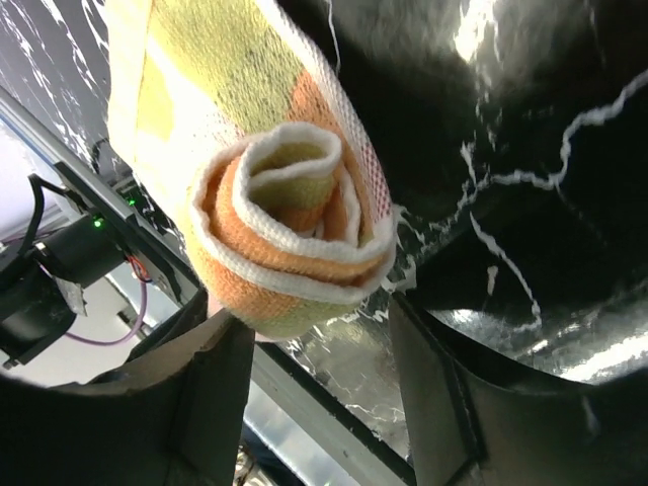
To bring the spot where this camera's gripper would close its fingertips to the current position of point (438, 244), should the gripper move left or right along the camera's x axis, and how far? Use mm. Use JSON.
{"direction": "right", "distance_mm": 34}

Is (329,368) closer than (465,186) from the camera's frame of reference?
No

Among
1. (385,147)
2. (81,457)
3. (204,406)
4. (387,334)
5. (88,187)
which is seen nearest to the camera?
(81,457)

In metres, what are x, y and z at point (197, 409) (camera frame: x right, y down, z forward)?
(-0.026, 0.033, 0.080)

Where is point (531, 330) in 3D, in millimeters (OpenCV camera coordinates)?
(58, 24, 112)

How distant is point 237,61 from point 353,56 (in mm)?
33

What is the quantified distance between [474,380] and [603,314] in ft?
0.16

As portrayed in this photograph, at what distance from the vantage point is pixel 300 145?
0.316 ft

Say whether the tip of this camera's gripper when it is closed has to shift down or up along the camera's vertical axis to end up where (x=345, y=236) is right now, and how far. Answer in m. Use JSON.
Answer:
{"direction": "up", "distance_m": 0.022}

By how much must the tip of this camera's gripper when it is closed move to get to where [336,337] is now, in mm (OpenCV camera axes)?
(6, 29, 63)

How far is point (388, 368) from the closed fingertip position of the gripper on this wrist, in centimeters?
6.7

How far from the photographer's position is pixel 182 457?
7.2cm

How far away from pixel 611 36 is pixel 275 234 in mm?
69

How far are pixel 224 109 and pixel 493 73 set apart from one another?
0.08 metres

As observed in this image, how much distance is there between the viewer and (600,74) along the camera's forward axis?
0.07 metres

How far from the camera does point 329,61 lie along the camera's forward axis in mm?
102

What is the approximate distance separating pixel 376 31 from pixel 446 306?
8.6 centimetres

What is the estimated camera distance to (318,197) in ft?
0.32

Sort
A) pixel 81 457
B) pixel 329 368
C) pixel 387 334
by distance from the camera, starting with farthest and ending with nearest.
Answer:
pixel 329 368 → pixel 387 334 → pixel 81 457

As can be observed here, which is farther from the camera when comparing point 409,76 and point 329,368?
point 329,368

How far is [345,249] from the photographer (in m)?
0.09

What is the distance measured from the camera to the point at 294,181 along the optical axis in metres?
0.09

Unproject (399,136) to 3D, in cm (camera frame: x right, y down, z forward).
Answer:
(1.8, -2.9, 10.2)

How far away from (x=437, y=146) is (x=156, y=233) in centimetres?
30.9

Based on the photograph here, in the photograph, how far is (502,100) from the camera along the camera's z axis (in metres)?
0.08

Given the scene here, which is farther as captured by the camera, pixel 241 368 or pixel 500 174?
pixel 241 368

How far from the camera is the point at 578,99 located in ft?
0.23
